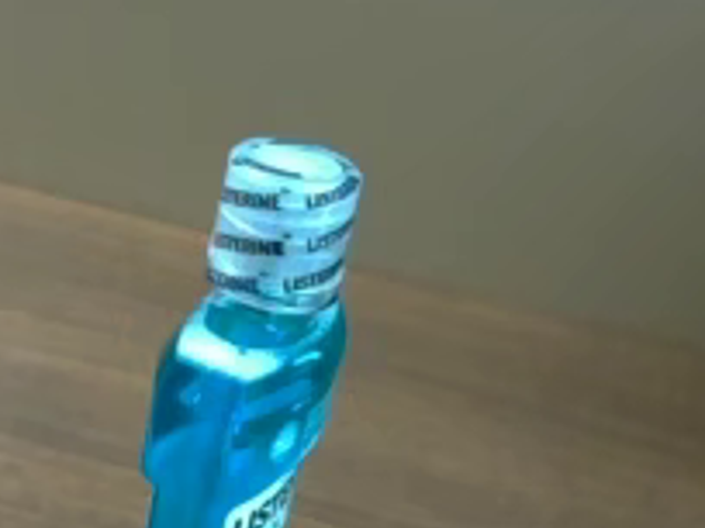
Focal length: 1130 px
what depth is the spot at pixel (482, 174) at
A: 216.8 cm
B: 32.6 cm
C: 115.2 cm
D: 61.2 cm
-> D
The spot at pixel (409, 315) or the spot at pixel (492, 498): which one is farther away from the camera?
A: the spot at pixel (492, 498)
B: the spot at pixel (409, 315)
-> B
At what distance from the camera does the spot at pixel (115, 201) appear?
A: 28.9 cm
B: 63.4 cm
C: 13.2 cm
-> B
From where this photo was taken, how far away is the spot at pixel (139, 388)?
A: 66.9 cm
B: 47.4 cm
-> B
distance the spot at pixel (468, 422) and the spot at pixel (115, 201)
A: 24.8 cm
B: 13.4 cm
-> A
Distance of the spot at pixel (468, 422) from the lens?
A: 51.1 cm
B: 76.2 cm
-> A
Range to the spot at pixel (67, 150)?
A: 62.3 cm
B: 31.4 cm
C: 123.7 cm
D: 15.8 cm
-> A
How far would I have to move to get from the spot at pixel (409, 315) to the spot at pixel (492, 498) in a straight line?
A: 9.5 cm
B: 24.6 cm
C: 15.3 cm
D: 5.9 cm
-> C
